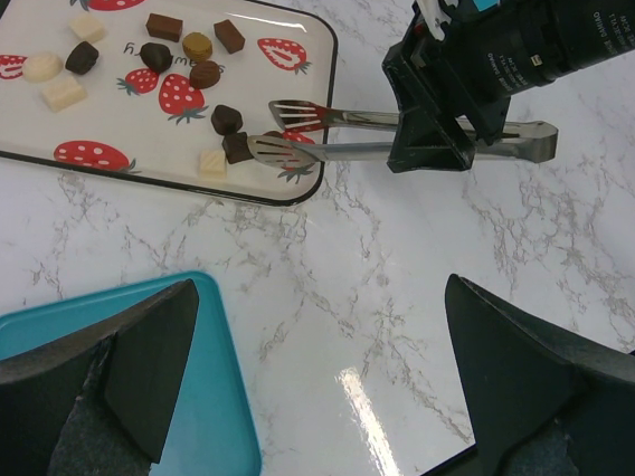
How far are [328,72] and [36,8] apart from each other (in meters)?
0.321

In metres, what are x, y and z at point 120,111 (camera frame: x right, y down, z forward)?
(-0.199, -0.128, 0.441)

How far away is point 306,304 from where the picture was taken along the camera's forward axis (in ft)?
1.336

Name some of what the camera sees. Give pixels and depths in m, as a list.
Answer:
- teal lid (185, 413): 0.352 m

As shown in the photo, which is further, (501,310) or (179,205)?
(179,205)

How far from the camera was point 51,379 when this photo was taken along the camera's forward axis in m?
0.072

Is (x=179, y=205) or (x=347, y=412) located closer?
(x=347, y=412)

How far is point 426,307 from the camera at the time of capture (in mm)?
429

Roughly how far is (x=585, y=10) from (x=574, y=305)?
33.8 centimetres

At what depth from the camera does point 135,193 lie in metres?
0.415

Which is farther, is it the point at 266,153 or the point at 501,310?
the point at 266,153

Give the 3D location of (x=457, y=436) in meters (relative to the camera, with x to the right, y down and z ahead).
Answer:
(0.126, 0.178, 0.389)

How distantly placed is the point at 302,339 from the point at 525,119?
407 mm

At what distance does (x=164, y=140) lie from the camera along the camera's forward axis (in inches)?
17.27

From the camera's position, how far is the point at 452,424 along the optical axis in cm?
39.2

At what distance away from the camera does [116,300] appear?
37.3 centimetres

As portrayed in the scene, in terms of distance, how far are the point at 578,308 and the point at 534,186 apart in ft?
0.490

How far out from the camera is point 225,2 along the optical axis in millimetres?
515
